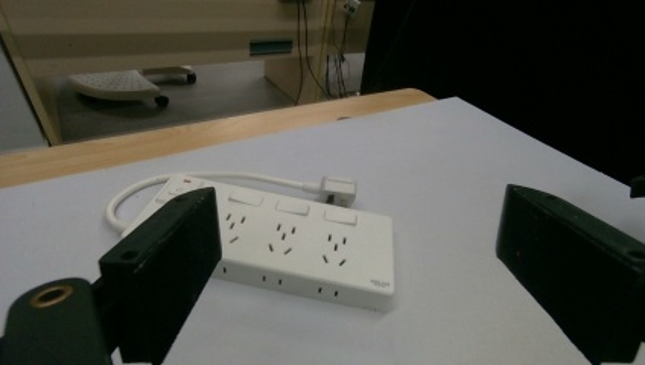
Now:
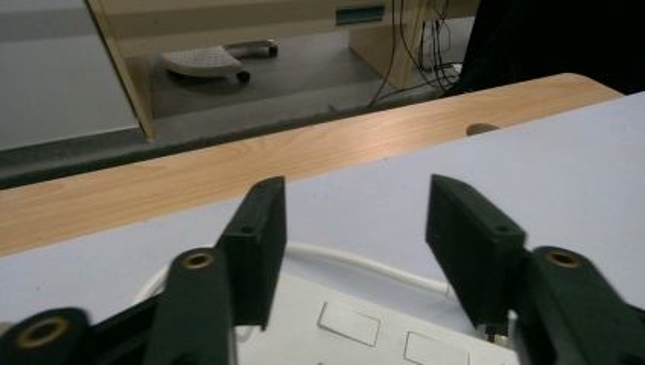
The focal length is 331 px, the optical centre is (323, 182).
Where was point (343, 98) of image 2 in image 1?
hidden
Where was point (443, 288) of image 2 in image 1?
[301, 185]
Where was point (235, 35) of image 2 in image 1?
[151, 60]
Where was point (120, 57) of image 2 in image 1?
[29, 76]
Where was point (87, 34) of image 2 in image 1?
out of view
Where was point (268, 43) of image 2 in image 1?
[186, 70]
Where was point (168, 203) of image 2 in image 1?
[118, 164]
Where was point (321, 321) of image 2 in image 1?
[230, 197]
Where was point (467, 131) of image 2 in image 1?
[337, 119]
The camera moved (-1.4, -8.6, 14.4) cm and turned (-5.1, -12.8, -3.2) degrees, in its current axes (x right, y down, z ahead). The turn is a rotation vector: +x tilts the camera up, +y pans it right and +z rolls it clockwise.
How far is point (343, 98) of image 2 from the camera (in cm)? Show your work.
In image 1: hidden, so can't triangulate
Estimated depth ≈ 164.0 cm
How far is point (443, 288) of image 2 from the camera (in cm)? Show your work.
In image 1: (301, 185)
Lens distortion: small
Corrected for the turn = (301, 185) rotated by (5.1, 12.8, 3.2) degrees = (376, 156)
Disparity in y = 156 − 288 = -132 px
Pixels from centre = 156 − 182 = -26 px
Depth = (focal length × move down − pixels from centre × move ahead) / disparity = (331 × (-8.6) − (-26) × 14.4) / (-132) = (-2846.6 − (-374.4)) / (-132) = -2472.2 / (-132) = 18.7 cm
